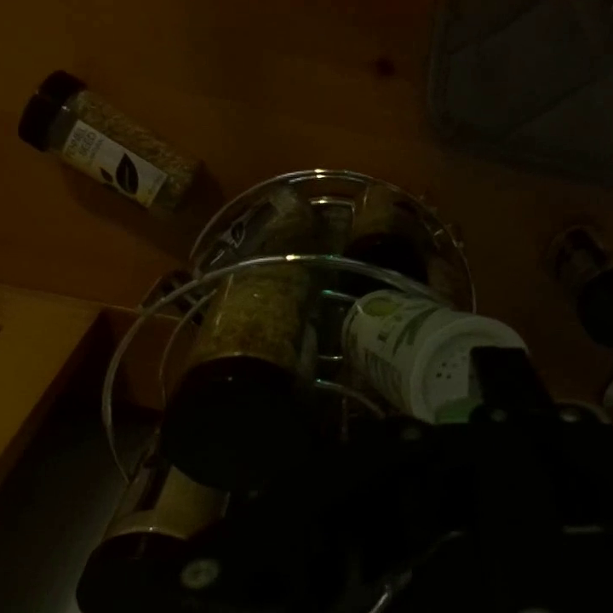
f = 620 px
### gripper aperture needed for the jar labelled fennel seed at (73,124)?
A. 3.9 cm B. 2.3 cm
A.

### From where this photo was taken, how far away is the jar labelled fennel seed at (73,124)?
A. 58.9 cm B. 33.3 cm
B.

